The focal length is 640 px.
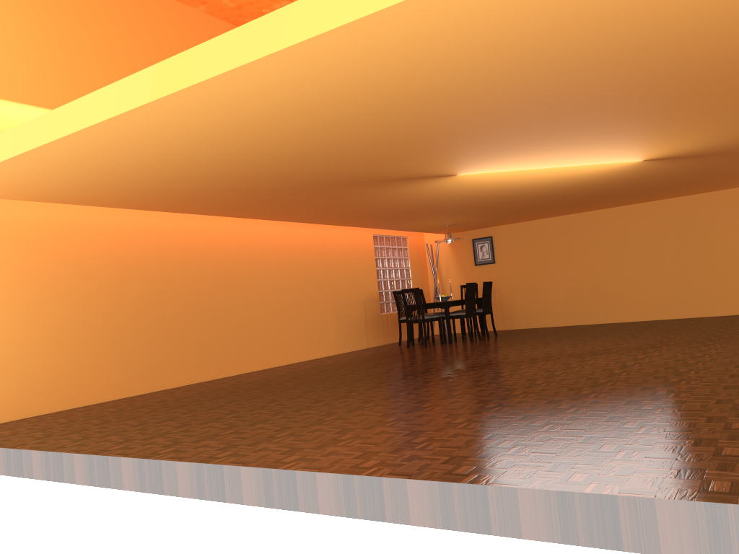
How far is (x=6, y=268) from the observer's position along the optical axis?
5.23m

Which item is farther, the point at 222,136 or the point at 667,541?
the point at 222,136

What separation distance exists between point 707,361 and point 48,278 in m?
5.29

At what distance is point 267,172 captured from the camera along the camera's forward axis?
4.85 m

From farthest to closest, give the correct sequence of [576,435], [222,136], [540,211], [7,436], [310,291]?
1. [540,211]
2. [310,291]
3. [7,436]
4. [222,136]
5. [576,435]

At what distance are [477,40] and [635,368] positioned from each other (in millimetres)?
2873

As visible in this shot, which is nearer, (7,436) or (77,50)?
(7,436)

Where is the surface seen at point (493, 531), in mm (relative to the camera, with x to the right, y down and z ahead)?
(417, 851, 2142)

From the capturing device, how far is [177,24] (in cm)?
704

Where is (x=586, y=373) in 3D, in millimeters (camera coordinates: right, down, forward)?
(1548, 688, 4567)

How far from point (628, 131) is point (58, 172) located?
3.99 m

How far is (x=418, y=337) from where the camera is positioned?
1075cm

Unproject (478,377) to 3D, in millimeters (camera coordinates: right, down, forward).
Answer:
(840, 773, 4916)

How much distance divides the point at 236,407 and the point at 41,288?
7.20ft

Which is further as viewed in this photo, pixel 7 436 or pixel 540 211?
pixel 540 211

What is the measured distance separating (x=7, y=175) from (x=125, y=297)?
2.14m

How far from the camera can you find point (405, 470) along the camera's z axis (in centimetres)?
244

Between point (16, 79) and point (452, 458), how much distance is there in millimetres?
5049

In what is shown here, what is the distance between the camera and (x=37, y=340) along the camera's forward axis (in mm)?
5374

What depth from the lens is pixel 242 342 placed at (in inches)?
290

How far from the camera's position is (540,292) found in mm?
10180

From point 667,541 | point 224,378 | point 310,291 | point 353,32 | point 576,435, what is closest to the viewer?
point 667,541

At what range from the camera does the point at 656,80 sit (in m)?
3.53
